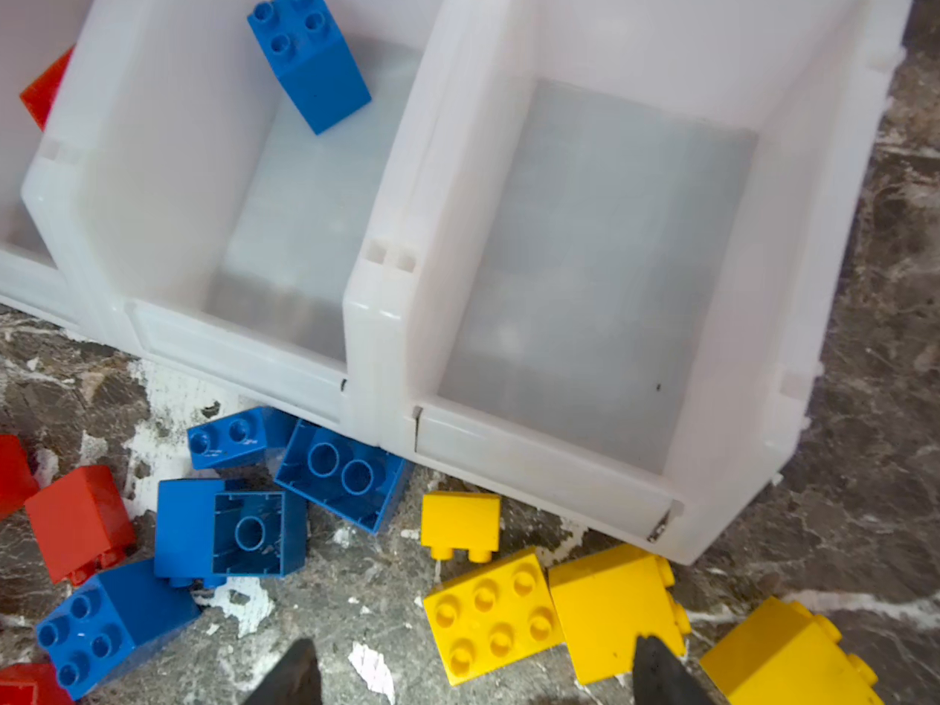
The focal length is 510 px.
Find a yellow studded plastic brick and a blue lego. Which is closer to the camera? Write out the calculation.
Yellow studded plastic brick: at (613, 601), depth: about 17.6 cm
Blue lego: at (291, 21), depth: about 20.5 cm
Comparison: 17.6 < 20.5
Answer: yellow studded plastic brick
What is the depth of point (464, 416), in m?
0.17
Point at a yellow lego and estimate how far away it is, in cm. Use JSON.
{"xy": [782, 669], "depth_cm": 16.7}
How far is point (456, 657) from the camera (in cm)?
19.1
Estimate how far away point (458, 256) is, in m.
0.18
